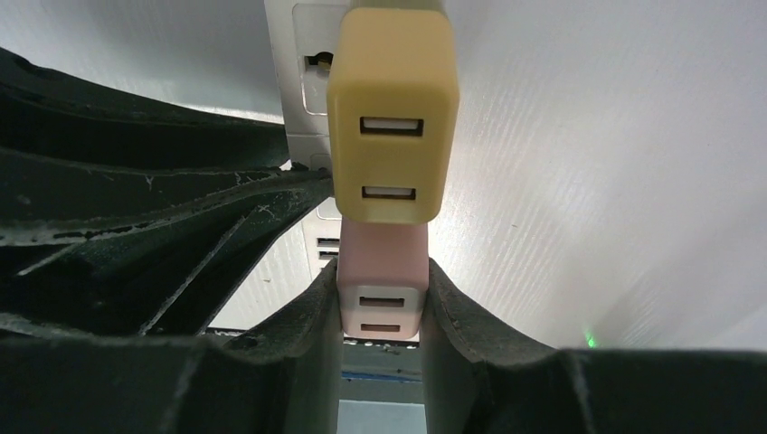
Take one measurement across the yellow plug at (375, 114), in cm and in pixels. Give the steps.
True size ~ 2.5 cm
Opposite edges: (327, 113), (455, 117)
Size in pixels = sqrt((455 - 327)**2 + (117 - 113)**2) = 128 px
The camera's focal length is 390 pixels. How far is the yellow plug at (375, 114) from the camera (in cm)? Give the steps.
Depth = focal length * true size / size in pixels = 390 * 2.5 / 128 = 7.6 cm
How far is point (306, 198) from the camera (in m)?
0.140
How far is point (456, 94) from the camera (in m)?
0.072
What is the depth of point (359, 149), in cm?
8.0
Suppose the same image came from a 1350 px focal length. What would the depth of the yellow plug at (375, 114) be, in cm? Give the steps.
Depth = focal length * true size / size in pixels = 1350 * 2.5 / 128 = 26.4 cm
